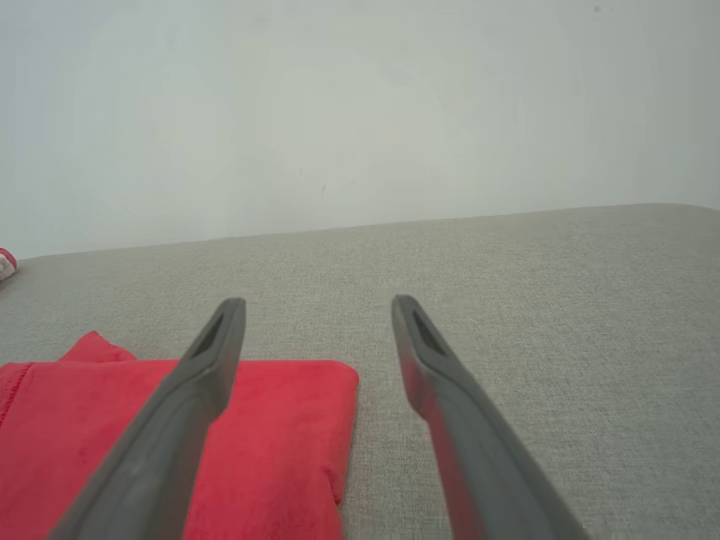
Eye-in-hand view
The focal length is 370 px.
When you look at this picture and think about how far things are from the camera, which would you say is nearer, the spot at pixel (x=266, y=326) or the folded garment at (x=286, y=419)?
The folded garment at (x=286, y=419) is the nearer one.
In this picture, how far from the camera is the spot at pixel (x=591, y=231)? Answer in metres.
Roughly 0.37 metres from the viewpoint.
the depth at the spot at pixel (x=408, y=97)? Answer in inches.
I'd estimate 22 inches.
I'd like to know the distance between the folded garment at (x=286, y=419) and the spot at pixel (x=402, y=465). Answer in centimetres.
Roughly 6 centimetres in a straight line.
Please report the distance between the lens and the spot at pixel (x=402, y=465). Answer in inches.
7 inches, roughly.
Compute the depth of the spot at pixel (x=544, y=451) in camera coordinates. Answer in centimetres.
I'd say 18 centimetres.
